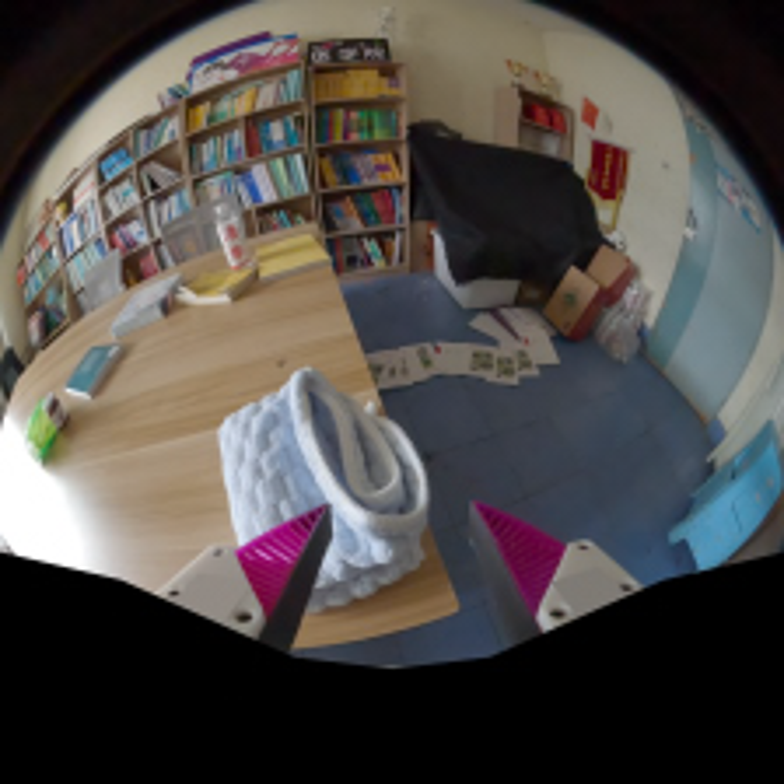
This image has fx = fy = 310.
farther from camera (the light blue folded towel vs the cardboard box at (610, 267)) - The cardboard box
